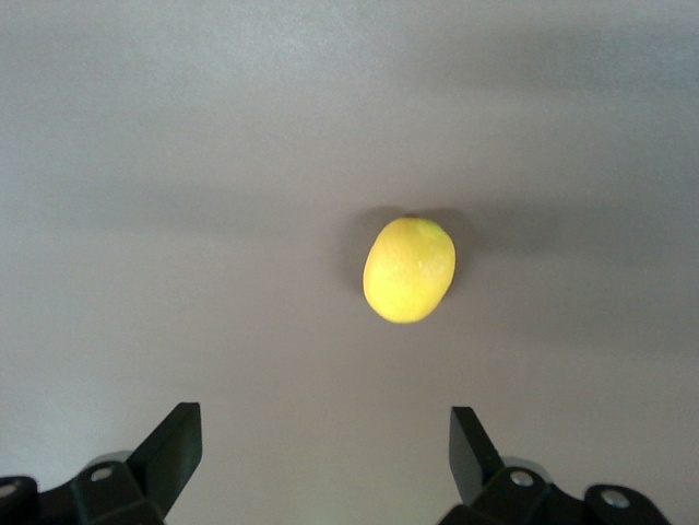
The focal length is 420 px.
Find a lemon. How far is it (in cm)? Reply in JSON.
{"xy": [409, 268], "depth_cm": 28.4}
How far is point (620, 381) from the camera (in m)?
0.371
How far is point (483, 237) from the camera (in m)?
0.328
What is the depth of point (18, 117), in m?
0.335
